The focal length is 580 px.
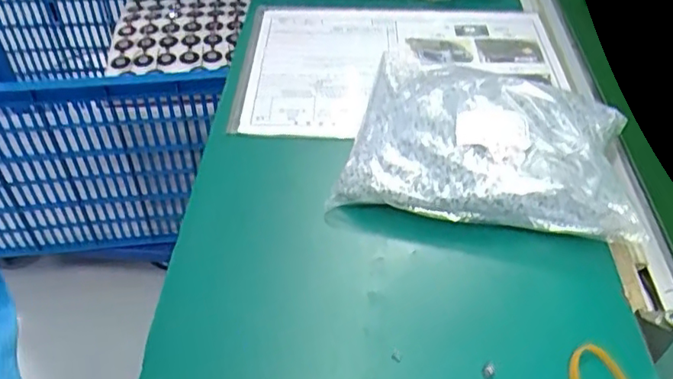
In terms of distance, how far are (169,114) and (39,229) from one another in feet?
1.070

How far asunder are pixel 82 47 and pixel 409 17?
984mm

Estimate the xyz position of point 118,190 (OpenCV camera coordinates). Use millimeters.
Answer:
(-390, 2, 1047)

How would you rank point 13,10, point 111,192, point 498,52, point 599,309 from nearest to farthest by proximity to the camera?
point 599,309 < point 498,52 < point 111,192 < point 13,10

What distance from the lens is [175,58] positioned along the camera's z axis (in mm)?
1067

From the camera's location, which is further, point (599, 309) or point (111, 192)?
point (111, 192)

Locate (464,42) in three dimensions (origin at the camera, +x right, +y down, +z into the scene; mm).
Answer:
(131, -150, 599)

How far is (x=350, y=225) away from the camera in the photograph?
0.421m

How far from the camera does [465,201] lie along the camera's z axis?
40.8cm

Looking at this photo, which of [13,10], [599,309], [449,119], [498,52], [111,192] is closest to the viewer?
[599,309]

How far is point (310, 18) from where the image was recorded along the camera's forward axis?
2.091ft

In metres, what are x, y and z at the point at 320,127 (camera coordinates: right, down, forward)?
(-0.014, -0.054, 0.508)

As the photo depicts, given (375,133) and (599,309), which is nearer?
(599,309)

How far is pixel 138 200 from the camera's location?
3.508 ft

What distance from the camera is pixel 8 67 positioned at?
49.82 inches

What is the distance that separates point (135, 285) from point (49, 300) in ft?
0.508

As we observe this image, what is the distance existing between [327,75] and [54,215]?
2.354 feet

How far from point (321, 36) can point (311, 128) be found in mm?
143

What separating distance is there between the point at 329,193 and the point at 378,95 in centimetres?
11.7

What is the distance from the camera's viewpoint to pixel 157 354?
35.7 centimetres

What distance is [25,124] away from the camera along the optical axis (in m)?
0.930

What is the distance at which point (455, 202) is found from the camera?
0.409 metres
